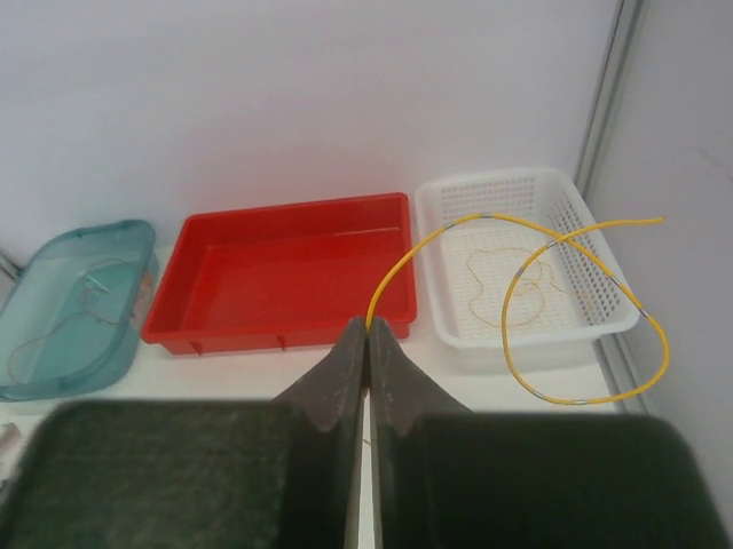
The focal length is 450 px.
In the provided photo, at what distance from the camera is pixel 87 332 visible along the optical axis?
0.82m

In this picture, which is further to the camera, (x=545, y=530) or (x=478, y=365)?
(x=478, y=365)

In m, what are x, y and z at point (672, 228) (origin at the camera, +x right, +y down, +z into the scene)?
(0.387, -0.063, 0.564)

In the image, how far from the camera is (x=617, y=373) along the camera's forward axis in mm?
638

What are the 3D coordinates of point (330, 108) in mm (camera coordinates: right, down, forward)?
(-64, -275, 719)

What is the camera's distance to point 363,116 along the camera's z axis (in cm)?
72.9

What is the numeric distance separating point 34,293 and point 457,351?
2.608 ft

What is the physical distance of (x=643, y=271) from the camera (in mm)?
640

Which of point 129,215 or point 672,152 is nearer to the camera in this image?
point 672,152

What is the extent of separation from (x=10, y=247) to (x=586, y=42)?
1.18m

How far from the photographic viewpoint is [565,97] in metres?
0.70

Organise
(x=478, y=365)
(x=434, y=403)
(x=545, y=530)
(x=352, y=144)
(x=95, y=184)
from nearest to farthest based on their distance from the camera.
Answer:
(x=545, y=530), (x=434, y=403), (x=478, y=365), (x=352, y=144), (x=95, y=184)

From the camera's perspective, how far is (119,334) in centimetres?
71.1

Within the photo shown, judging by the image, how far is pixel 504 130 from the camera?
749 millimetres

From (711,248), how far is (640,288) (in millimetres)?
162

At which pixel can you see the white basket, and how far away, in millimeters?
(597, 332), 557 millimeters

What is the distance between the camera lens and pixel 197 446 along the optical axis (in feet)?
0.10

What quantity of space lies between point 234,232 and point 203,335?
0.28 m
